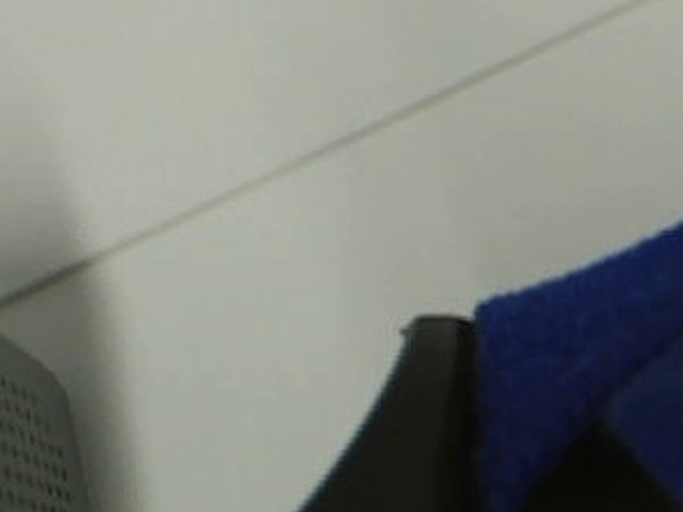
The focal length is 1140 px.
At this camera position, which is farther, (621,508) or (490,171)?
(490,171)

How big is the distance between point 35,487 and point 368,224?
206 mm

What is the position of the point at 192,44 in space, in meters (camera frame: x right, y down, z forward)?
(-0.088, -0.125, 0.677)

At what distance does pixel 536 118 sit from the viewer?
2.016 feet

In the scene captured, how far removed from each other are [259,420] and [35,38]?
0.282 m

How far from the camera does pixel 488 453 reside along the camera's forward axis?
3.87 inches

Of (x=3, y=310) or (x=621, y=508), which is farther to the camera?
(x=3, y=310)

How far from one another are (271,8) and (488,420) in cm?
60.3

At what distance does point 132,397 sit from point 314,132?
167 millimetres

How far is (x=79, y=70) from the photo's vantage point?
0.687 metres

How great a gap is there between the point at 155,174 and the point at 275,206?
0.073 metres

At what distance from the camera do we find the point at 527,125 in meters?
0.615

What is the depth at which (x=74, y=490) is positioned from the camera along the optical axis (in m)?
0.555

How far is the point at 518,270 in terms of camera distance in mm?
584

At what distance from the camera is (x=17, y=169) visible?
26.29 inches

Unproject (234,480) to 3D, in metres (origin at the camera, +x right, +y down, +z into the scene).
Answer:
(-0.050, 0.106, 0.576)

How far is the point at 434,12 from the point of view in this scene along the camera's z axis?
25.70 inches

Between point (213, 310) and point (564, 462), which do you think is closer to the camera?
point (564, 462)

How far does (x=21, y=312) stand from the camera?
634mm

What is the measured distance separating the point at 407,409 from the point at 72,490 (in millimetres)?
479

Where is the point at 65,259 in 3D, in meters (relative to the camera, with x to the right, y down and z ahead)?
(-0.147, 0.000, 0.641)
